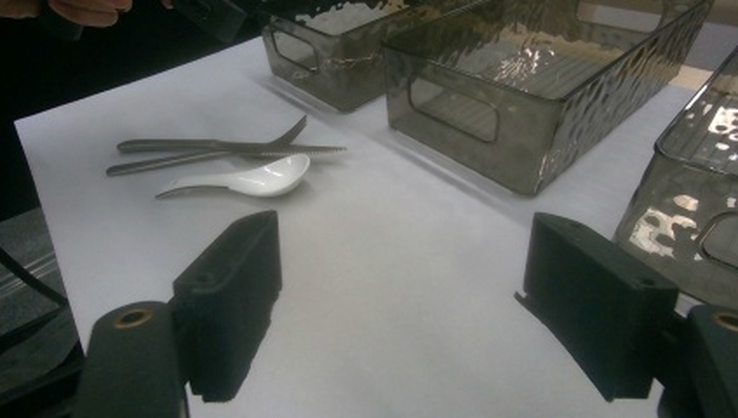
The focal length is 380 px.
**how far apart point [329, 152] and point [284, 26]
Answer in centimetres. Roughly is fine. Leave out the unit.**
15

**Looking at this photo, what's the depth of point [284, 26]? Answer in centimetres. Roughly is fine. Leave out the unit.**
37

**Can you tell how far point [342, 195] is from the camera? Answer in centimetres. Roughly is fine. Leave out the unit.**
29

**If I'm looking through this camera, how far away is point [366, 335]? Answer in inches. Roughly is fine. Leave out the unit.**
8

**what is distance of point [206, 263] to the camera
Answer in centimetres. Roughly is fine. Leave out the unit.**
7

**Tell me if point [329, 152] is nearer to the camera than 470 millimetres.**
Yep.

